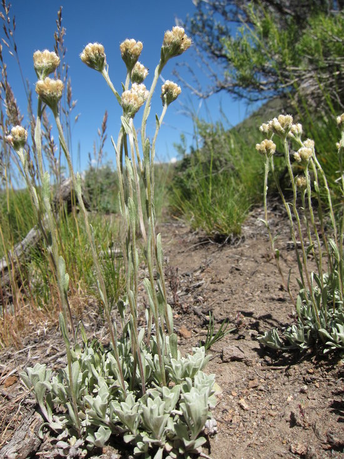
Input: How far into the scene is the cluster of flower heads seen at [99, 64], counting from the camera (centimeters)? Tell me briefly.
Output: About 22.0 centimetres.
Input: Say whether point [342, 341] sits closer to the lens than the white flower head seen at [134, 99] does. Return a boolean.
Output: false
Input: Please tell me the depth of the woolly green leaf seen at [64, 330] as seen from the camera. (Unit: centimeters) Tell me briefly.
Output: It's 21.0 centimetres away.
